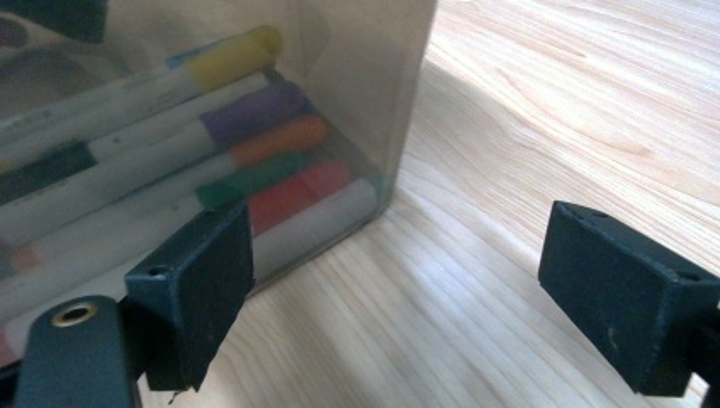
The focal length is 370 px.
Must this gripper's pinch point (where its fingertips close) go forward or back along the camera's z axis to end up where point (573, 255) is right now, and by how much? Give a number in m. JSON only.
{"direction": "back", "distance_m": 0.030}

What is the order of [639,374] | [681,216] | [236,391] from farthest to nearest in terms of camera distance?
1. [681,216]
2. [236,391]
3. [639,374]

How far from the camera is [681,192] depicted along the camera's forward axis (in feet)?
0.56

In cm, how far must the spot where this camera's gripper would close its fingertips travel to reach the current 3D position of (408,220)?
5.3

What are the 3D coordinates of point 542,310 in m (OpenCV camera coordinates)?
(0.068, 0.040, 0.136)

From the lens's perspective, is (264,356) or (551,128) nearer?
(264,356)

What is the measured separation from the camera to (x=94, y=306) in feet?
0.20

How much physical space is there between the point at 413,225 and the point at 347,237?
1.16 inches

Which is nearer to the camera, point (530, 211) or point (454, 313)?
point (454, 313)

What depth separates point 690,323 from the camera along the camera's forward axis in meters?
0.06

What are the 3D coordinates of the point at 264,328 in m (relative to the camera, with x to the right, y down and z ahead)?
(-0.035, 0.046, 0.134)

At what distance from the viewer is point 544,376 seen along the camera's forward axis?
0.400ft

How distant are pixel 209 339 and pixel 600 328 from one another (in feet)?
0.26

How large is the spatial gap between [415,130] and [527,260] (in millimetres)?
90

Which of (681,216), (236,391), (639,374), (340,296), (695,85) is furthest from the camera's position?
(695,85)

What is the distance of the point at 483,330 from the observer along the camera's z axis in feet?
0.43

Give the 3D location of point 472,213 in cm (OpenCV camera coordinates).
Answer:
(5.1, 0.4, 16.5)

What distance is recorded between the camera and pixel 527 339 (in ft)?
0.43

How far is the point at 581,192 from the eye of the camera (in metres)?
0.17

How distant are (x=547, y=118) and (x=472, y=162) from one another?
0.06 meters

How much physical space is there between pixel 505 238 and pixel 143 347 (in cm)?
13.6

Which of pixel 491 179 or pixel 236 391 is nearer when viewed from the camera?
pixel 236 391

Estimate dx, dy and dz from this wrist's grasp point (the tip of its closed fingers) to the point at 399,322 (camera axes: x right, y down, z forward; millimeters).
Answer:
(6, 37, 23)

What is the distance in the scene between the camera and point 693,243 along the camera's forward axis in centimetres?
15.3

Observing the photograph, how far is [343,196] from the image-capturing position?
156 mm

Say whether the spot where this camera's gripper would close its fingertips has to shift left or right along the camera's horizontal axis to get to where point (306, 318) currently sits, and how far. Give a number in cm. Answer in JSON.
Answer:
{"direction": "left", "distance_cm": 2.8}

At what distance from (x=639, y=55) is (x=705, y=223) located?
0.14m
